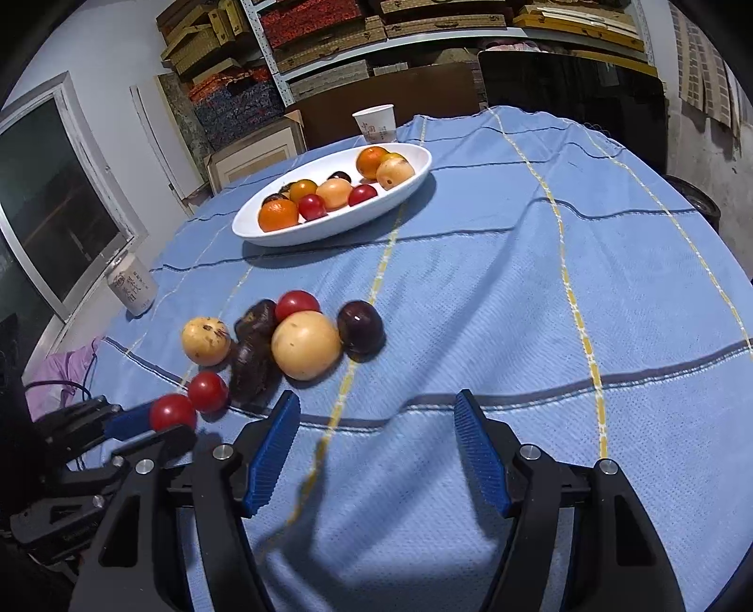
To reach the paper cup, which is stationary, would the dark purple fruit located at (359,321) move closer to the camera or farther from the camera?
Farther
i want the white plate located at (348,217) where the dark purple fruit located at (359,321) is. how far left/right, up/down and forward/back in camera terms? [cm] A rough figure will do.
1 centimetre to the right, 9 centimetres down and 8 centimetres back
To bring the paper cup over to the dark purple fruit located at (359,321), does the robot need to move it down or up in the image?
Down
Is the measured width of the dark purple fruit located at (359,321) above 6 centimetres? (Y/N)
N
